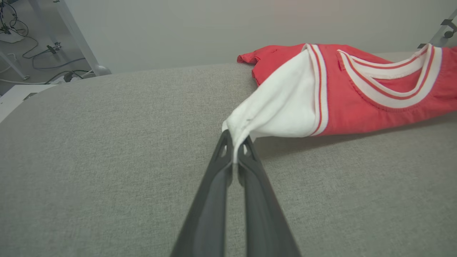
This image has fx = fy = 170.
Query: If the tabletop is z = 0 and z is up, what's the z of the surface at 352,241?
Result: 0.0 cm
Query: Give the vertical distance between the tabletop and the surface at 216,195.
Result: 10.6 cm
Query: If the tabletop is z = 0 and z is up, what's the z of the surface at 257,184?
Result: 10.6 cm
